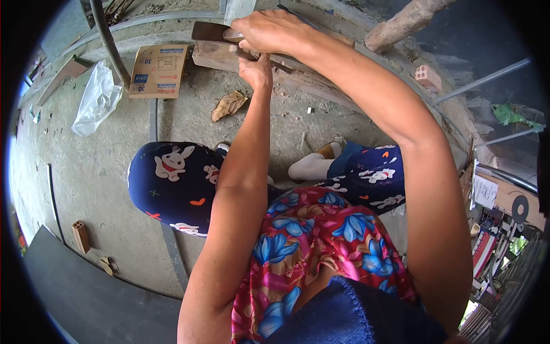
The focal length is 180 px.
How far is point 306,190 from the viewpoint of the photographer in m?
0.372

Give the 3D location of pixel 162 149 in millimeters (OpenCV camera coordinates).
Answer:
(-162, -32, 201)

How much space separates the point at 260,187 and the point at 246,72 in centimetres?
25.4

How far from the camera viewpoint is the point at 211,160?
0.274 meters

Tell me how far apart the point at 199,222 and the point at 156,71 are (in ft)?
1.589

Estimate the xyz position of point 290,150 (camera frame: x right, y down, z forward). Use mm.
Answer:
(33, -79, 628)

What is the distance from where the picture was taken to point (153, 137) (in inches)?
18.07

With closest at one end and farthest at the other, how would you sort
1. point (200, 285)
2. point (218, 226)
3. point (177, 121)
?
point (200, 285) → point (218, 226) → point (177, 121)

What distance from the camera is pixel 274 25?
0.163m

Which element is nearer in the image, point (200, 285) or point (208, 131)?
point (200, 285)

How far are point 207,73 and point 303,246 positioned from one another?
57.6 centimetres

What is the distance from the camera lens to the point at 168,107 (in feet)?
1.587

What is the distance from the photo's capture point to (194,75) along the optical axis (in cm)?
47.3

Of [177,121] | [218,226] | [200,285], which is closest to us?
[200,285]

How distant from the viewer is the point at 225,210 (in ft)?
0.748

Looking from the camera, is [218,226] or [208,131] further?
[208,131]

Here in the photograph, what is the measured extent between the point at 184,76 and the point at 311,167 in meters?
0.525

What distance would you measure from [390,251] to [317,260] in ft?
0.320

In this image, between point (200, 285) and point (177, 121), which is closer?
point (200, 285)

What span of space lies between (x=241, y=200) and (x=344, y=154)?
369 mm

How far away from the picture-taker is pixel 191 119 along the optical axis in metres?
0.517

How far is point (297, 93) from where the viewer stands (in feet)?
1.906

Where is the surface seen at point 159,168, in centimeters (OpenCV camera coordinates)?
(-15.6, -0.5, 18.9)
